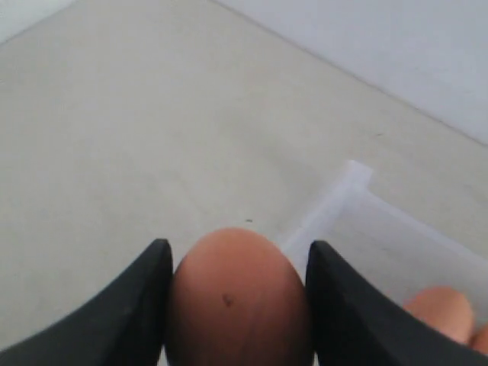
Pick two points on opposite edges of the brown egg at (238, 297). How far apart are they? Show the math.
Actual size ≈ 3.5 cm
Edges: (169, 297), (305, 297)
Size in the image = 305 − 169 = 136 px
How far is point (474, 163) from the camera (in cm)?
34.5
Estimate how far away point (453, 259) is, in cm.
29.8
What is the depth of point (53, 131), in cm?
44.3
